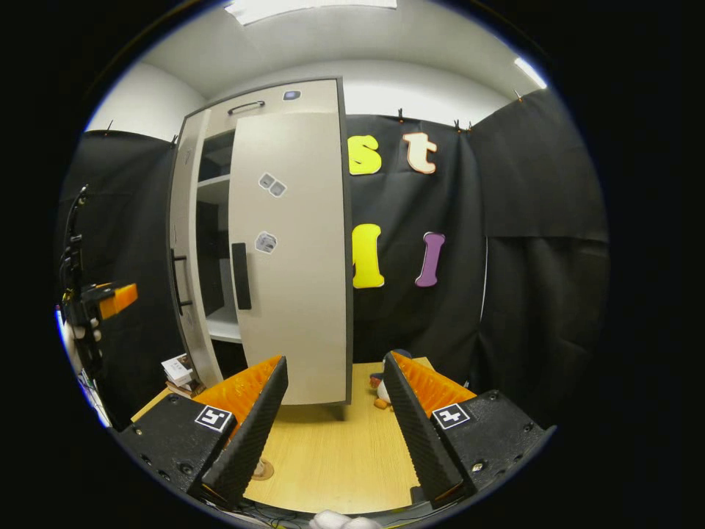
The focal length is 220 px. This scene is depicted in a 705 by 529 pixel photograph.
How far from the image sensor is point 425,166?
94.3 centimetres

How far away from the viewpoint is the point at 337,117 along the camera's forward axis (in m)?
0.406

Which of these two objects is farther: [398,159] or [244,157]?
[398,159]

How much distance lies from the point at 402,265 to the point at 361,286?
0.698ft

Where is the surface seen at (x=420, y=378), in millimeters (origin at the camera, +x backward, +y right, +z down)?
(-106, 41, 72)

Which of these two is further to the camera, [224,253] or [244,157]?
[224,253]

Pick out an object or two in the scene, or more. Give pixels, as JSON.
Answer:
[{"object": "tan coaster", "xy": [261, 469]}]

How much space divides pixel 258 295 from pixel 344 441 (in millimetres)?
512

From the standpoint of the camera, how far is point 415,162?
937 millimetres

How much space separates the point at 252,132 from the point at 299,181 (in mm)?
209

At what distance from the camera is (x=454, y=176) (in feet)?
3.164

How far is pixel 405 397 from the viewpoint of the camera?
0.304ft

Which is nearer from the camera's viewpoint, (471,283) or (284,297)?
(284,297)

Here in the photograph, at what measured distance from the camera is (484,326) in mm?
999

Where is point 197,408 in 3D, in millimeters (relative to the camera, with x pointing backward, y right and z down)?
(-54, -63, 67)

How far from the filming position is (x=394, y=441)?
0.398 m

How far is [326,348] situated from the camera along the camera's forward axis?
463mm

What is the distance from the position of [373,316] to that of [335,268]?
2.084ft
